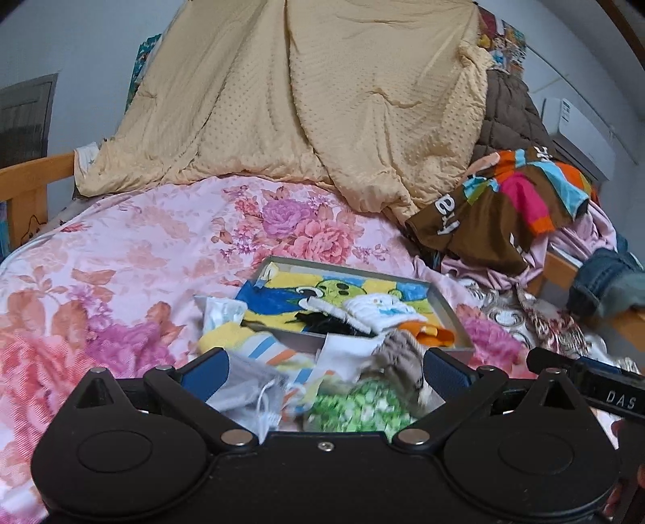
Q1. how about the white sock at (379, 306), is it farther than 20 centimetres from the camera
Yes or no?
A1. yes

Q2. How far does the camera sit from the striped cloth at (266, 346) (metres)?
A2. 0.320 metres

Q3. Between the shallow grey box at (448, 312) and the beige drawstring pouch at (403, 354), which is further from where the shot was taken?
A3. the shallow grey box

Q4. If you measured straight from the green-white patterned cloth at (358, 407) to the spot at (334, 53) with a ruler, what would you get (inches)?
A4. 44.0 inches

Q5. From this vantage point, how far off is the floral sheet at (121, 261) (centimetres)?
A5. 35.1 centimetres

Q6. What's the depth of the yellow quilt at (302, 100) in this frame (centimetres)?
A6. 83.6 centimetres

